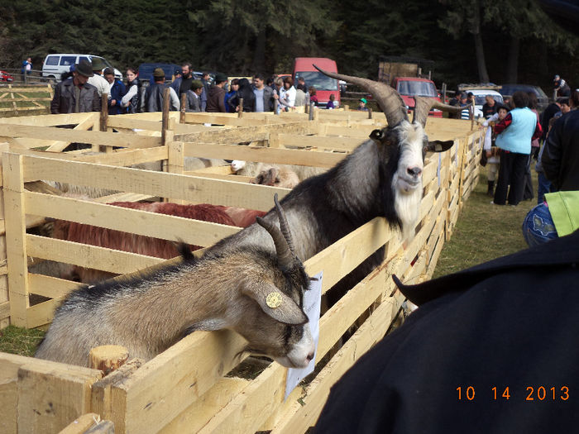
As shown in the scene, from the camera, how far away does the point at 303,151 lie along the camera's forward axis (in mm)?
6453

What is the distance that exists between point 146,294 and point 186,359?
1.07 m

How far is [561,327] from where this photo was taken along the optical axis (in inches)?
32.0

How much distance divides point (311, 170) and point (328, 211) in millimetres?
4564

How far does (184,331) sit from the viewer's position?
8.61 feet

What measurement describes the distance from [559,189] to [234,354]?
494cm

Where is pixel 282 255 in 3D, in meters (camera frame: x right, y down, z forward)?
(-0.03, 0.17, 2.58)

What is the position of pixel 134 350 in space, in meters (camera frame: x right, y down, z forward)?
(-0.72, 0.62, 2.73)

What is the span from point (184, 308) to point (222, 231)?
188cm

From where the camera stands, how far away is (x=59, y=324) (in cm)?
311

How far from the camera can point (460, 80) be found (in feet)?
137

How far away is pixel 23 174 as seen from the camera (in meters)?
5.09

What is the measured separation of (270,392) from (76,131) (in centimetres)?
584

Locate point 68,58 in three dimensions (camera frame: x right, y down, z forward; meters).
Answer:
(-13.45, -9.66, 35.78)

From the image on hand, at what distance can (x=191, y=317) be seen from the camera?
260 centimetres

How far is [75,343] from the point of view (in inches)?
115

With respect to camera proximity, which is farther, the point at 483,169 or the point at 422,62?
the point at 422,62

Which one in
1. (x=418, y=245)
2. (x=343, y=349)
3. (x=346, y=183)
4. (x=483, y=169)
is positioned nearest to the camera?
(x=343, y=349)

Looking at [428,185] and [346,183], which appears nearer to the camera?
[346,183]

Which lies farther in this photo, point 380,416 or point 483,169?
point 483,169

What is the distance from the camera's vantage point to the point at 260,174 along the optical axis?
24.9ft

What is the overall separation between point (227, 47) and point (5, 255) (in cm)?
4024

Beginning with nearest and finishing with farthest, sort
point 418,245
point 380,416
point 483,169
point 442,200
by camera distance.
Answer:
point 380,416 < point 418,245 < point 442,200 < point 483,169
